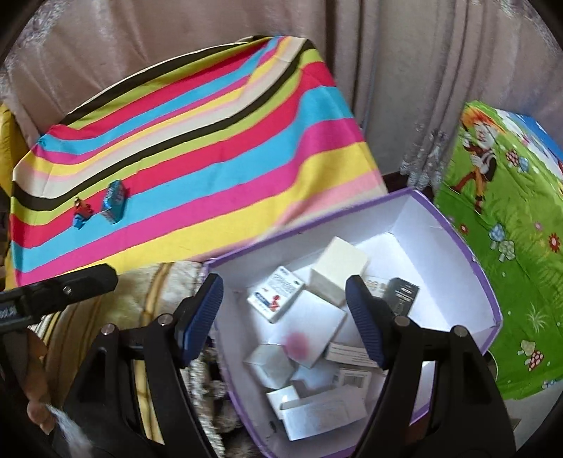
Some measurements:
depth at the point at (159, 290)	17 centimeters.
depth difference (the point at (272, 91) farther than the point at (274, 183))	10 centimeters.
the point at (306, 325) depth	25 centimeters.
